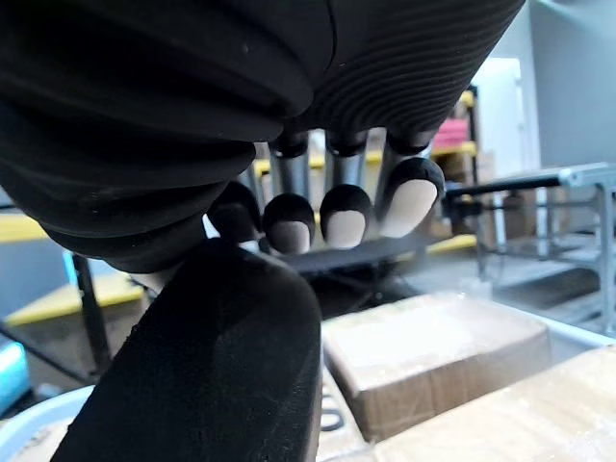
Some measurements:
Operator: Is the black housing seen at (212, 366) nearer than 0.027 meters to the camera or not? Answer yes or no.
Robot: no
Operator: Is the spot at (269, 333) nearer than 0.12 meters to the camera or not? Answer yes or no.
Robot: yes
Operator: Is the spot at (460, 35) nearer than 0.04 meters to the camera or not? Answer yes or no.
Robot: no
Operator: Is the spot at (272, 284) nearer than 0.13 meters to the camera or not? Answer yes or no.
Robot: yes
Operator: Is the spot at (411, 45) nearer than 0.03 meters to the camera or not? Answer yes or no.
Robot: no
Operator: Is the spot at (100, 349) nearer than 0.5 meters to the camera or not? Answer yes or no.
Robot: no
